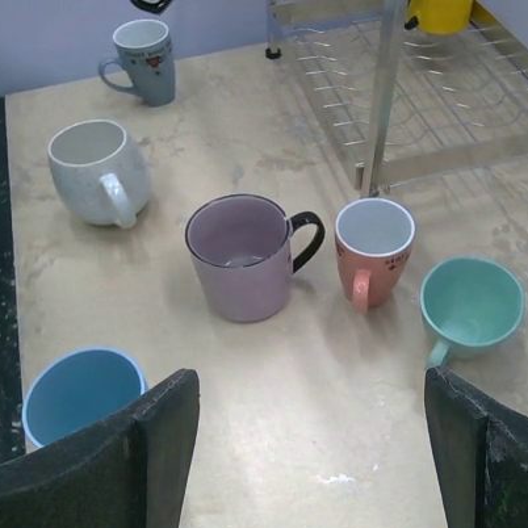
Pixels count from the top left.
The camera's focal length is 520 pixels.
Do you know how wide the white mug at 97,164 is?
Options: 9.1 centimetres | 19.2 centimetres | 40.7 centimetres | 86.1 centimetres
9.1 centimetres

which one is more distant the silver dish rack at 409,104 or the blue mug at 91,381
Options: the blue mug | the silver dish rack
the silver dish rack

Please compute the straight-line distance between the white mug at 97,164 and the blue mug at 91,381.
Options: 23.6 centimetres | 13.0 centimetres
23.6 centimetres

